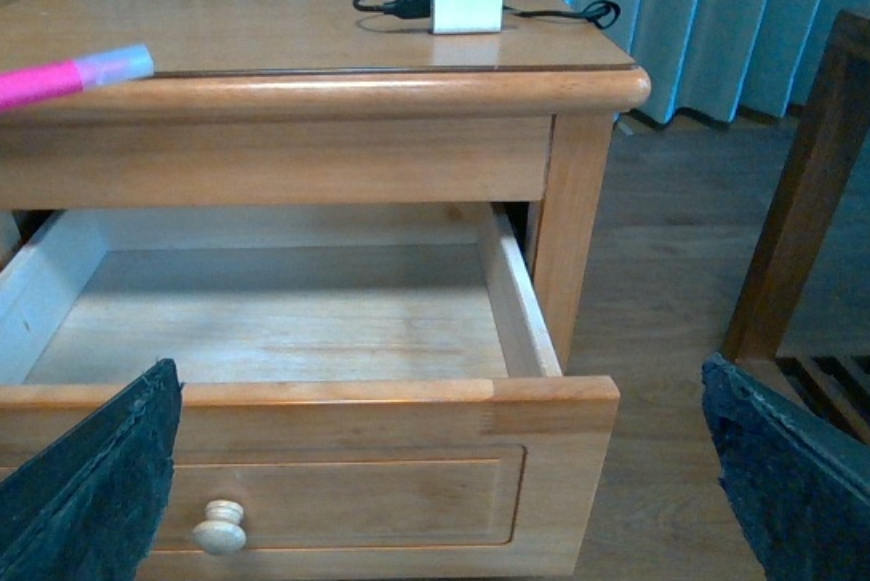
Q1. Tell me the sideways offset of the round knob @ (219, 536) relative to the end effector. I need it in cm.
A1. 8.2 cm left.

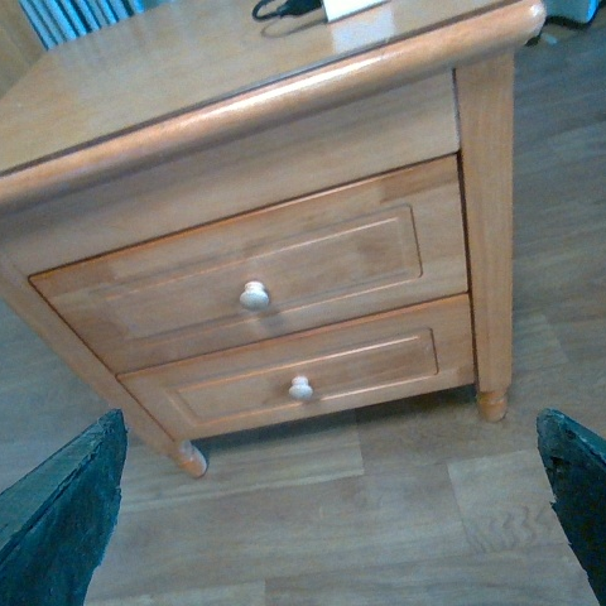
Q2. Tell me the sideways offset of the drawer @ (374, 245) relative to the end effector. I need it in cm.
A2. 6.9 cm right.

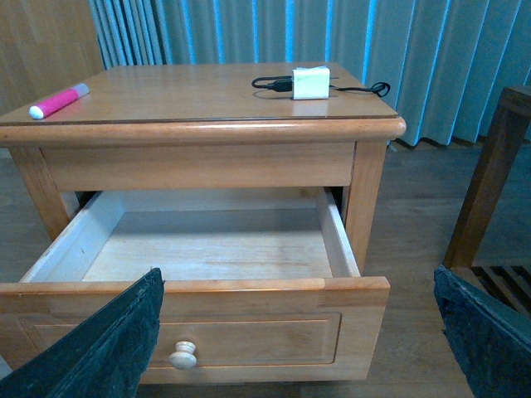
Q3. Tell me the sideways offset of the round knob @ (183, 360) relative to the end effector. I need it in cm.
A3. 8.2 cm left.

